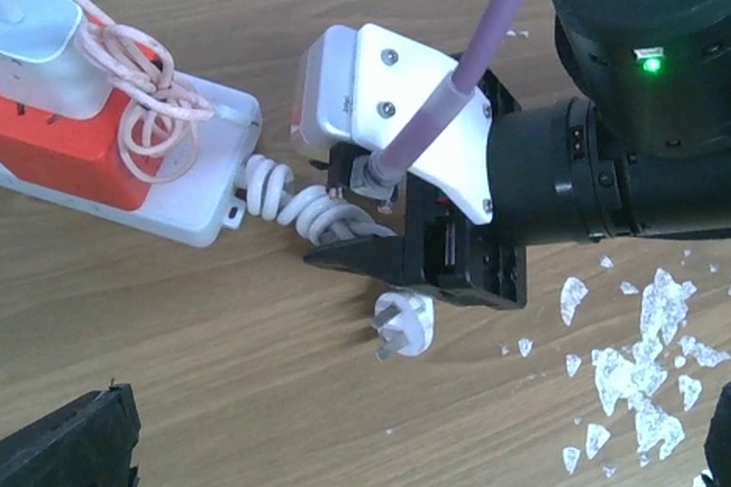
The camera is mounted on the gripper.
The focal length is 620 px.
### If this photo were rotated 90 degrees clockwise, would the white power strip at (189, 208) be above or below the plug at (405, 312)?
above

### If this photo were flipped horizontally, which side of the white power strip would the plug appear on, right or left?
left

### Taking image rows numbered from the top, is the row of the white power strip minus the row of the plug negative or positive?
negative

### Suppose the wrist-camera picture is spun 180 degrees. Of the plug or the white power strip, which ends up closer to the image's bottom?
the white power strip

